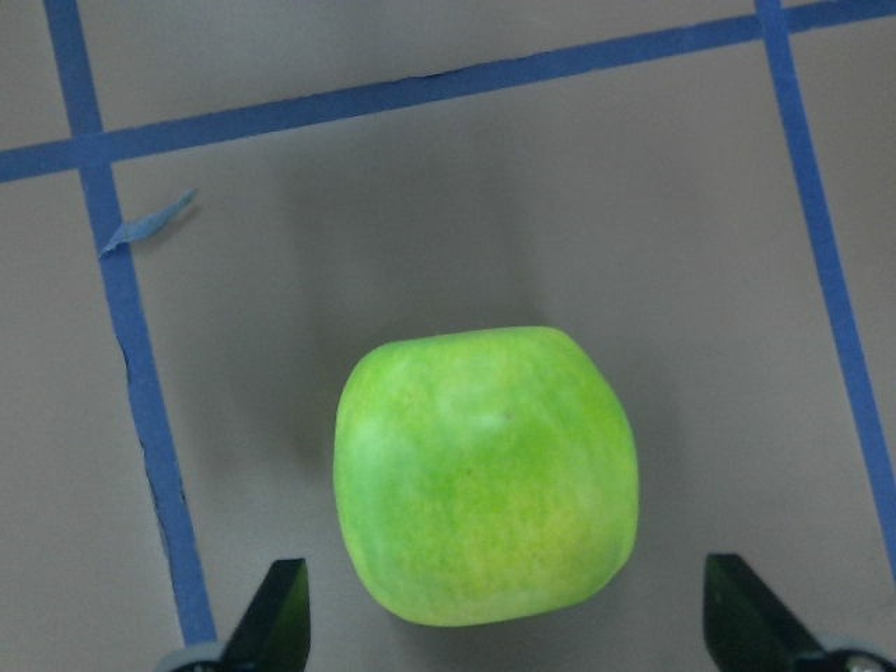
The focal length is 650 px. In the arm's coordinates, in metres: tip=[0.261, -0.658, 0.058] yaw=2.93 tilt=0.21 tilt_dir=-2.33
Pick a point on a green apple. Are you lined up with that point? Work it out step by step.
Green apple: at (487, 475)
Where the gripper would land: (500, 568)
Error right in the picture ≈ -0.003 m
Error up in the picture ≈ 0.024 m
Picture right, in the arm's axes = (cos(yaw), sin(yaw)) = (cos(2.93), sin(2.93)) = (-0.978, 0.210)
Picture up, in the arm's axes = (-sin(yaw), cos(yaw)) = (-0.210, -0.978)
Move = error right × picture right + error up × picture up = -0.003 × (-0.978, 0.210) + 0.024 × (-0.210, -0.978) = (-0.002, -0.024) m
Target = tip + move = (0.261, -0.658) + (-0.002, -0.024) = (0.259, -0.682) m
Length of the move = √((-0.002)² + (-0.024)²) = 0.024 m
Lined up (within 0.02 m)? 0.024 ≥ 0.02, so no
